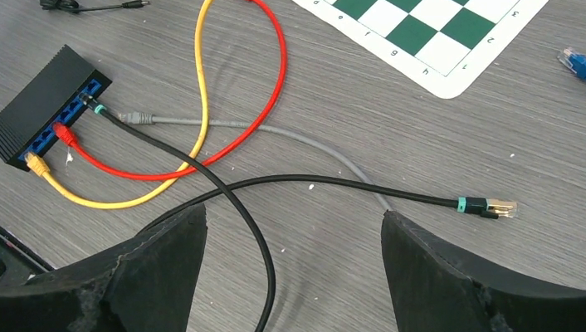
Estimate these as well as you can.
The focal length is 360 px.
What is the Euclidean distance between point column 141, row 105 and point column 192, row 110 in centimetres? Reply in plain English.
Straight line: 6.5 centimeters.
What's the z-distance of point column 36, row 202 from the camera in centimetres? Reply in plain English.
Approximately 39.1 centimeters.
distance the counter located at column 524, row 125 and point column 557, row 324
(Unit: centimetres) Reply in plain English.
Roughly 31.0 centimeters in a straight line.
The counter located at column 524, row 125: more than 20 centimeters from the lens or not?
yes
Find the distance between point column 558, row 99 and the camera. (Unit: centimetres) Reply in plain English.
I'd estimate 30.8 centimeters.
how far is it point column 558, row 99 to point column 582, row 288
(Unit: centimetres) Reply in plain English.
They're about 15.8 centimeters apart.
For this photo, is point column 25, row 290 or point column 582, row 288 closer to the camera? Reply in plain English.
Should be point column 25, row 290.
